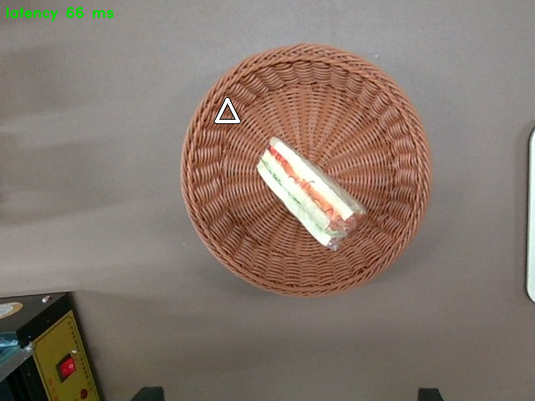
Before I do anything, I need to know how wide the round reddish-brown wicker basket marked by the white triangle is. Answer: 29.1 cm
